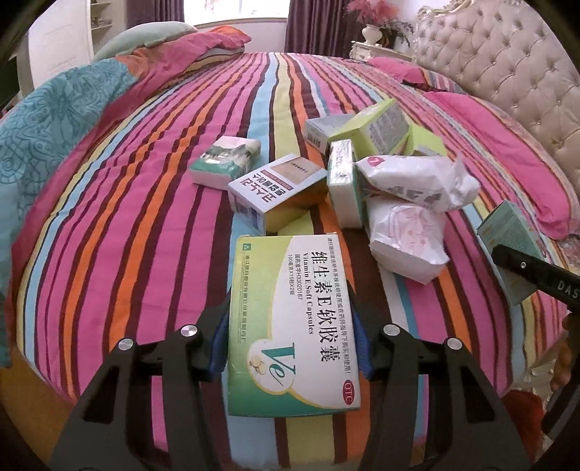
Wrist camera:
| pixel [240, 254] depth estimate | 10.1 centimetres |
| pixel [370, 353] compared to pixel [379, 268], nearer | pixel [370, 353] |
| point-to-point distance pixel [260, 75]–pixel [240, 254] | 64.1 centimetres |
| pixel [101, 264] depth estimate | 15.2 centimetres |
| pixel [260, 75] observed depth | 52.4 centimetres |
